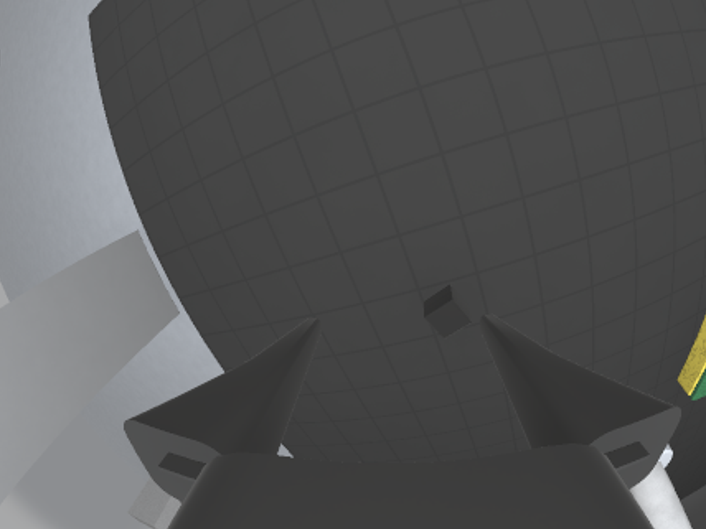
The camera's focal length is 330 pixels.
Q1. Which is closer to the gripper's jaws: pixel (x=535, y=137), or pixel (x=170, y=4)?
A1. Pretty sure it's pixel (x=535, y=137).

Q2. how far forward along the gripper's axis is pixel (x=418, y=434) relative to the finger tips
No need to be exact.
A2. Something like 8 cm.

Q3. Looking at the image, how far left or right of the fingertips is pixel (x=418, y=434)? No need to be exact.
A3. About 2 cm to the right.

